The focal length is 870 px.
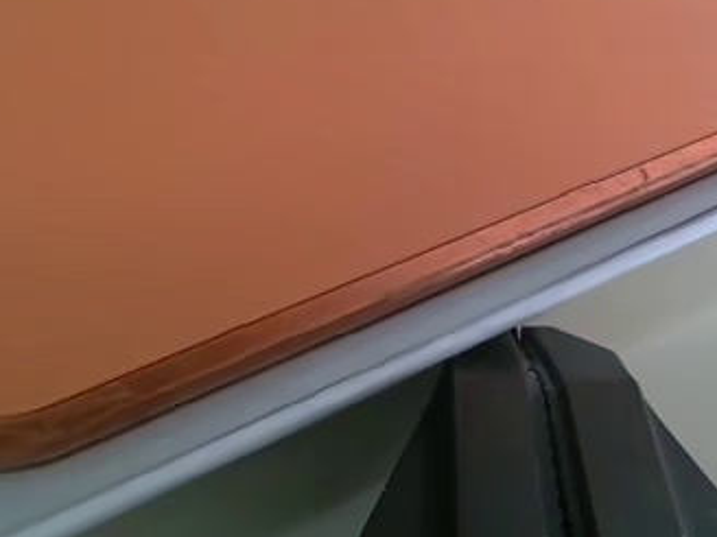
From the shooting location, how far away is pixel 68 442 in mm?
72

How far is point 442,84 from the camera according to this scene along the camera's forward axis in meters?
0.088

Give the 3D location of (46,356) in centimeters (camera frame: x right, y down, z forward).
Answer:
(-2.5, 0.7, 7.2)

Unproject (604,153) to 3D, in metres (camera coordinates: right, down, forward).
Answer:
(0.026, -0.012, 0.091)

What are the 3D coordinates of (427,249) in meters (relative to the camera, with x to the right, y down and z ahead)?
(0.007, -0.002, 0.083)

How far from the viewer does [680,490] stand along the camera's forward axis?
65 mm

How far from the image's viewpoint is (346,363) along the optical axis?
0.264 ft

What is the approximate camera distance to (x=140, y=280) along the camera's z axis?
2.98 inches

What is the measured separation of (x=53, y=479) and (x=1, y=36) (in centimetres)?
3.8

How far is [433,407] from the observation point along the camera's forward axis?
0.079 metres

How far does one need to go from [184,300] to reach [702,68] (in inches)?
2.58

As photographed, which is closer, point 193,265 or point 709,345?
point 193,265

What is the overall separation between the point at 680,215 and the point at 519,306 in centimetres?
2.6

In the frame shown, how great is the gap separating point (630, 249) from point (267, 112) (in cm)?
4.1

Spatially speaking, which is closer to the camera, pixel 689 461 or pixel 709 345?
pixel 689 461

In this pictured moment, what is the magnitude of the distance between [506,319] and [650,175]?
0.079ft

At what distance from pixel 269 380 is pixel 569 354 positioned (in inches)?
1.14

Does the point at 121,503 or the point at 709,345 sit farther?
the point at 709,345

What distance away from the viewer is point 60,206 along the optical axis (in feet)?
0.248

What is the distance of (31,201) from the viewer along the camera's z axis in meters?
0.075

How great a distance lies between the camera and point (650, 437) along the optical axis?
69 mm
